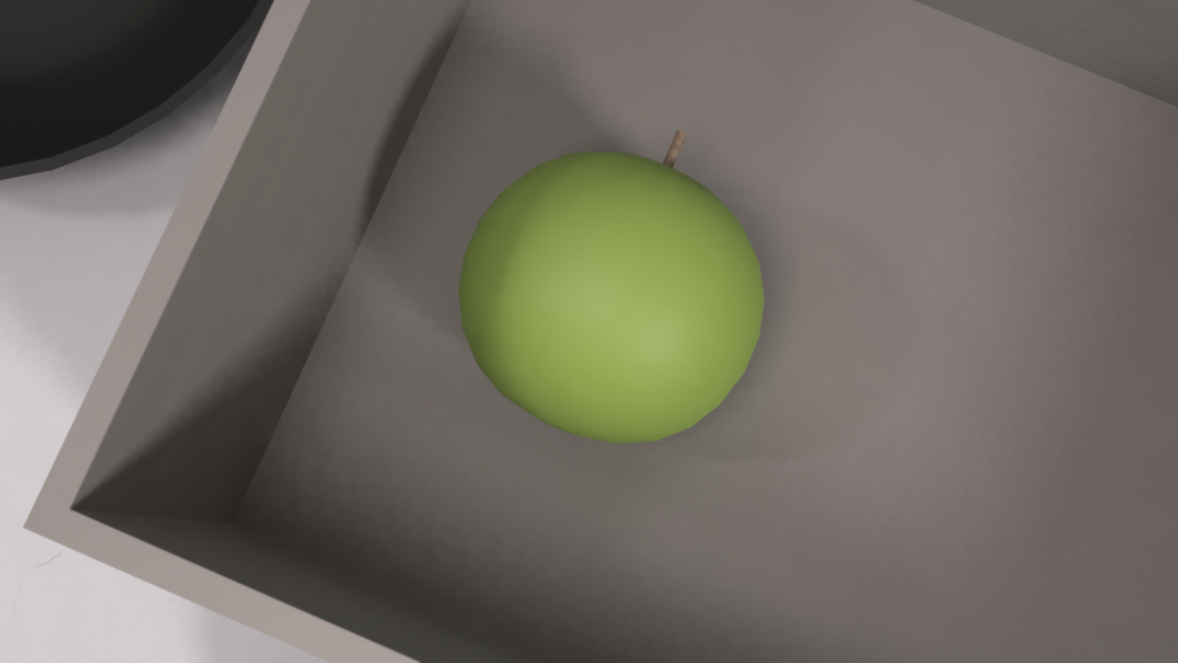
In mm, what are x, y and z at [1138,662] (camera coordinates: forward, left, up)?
(360, -132, -79)

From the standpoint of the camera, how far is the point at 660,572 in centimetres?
36.3

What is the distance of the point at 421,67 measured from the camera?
0.362 m

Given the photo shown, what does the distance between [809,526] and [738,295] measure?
7.6cm

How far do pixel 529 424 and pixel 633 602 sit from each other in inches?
1.97

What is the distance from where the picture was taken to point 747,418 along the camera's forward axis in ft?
1.209

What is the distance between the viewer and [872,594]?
36.2 cm

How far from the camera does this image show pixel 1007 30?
379 millimetres

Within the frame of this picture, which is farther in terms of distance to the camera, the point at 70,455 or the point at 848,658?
the point at 848,658

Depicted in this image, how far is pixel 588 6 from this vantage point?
1.259ft

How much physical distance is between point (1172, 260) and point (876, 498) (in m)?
0.096

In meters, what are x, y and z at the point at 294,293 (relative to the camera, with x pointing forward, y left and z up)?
(0.333, 0.065, 0.008)

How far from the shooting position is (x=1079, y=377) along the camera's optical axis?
37.0 centimetres

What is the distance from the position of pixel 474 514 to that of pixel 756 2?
0.148 meters

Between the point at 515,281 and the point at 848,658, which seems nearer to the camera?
the point at 515,281

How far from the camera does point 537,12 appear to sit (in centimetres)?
38.4

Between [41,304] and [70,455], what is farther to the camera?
[41,304]

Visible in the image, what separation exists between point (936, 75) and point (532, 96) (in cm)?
10.3

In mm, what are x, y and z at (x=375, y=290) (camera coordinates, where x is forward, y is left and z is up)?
(373, 53, 10)

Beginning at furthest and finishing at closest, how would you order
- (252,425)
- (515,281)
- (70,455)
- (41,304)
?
(41,304)
(252,425)
(515,281)
(70,455)

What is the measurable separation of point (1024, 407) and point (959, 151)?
2.60 inches

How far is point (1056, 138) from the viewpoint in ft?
1.244

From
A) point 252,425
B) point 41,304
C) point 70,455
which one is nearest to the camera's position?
point 70,455
